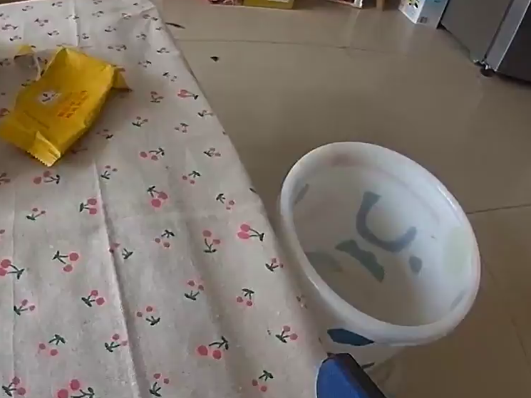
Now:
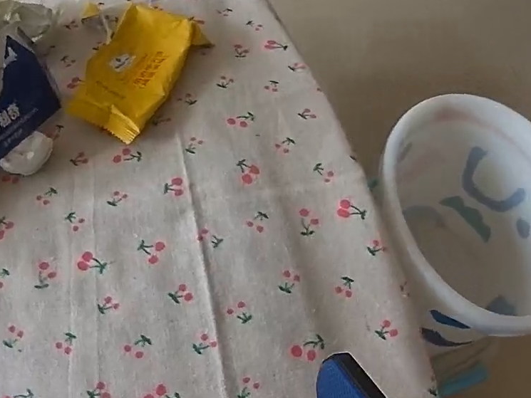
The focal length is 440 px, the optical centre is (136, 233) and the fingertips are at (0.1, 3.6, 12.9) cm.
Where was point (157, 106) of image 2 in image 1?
[77, 136]
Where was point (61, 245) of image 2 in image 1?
out of view
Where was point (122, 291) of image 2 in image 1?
[39, 295]
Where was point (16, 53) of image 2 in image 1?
out of view
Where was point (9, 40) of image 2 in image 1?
out of view
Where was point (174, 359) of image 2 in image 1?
[87, 357]
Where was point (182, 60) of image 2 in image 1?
[103, 99]
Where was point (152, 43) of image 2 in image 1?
[78, 83]
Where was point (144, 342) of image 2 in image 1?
[58, 341]
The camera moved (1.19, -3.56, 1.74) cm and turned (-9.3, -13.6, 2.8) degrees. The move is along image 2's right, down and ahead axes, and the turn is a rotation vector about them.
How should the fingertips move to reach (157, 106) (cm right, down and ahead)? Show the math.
Same point in image 1: (77, 136)
Lens distortion: small
Corrected for the turn = (77, 136) rotated by (9.3, 13.6, -2.8) degrees = (175, 59)
Disparity in y = 59 - 106 = -47 px
Pixels from centre = 59 - 233 = -174 px
Depth = (focal length × move down - pixels from centre × move ahead) / disparity = (440 × (-3.56) - (-174) × 1.74) / (-47) = (-1566.4 - (-302.76)) / (-47) = -1263.64 / (-47) = 26.9 cm
Right of the camera ≈ 1.3 cm
Down from the camera ≈ -8.1 cm
From the fingertips = (right, down, depth) - fingertips = (1.3, -8.1, 26.9) - (0.1, 3.6, 12.9) = (1.2, -11.7, 14.0) cm
If I closed now, would that point be between the fingertips? no
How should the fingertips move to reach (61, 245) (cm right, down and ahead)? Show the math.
Same point in image 1: out of view, so can't triangulate
Depth ≈ 25.9 cm
Right of the camera = (x - centre x) × depth / focal length = (61 - 136) × 25.9 / 440 = -4.4 cm
Down from the camera = (y - centre y) × depth / focal length = (245 - 233) × 25.9 / 440 = 0.7 cm
From the fingertips = (right, down, depth) - fingertips = (-4.4, 0.7, 25.9) - (0.1, 3.6, 12.9) = (-4.5, -2.9, 13.0) cm
If I closed now, would that point be between the fingertips? no
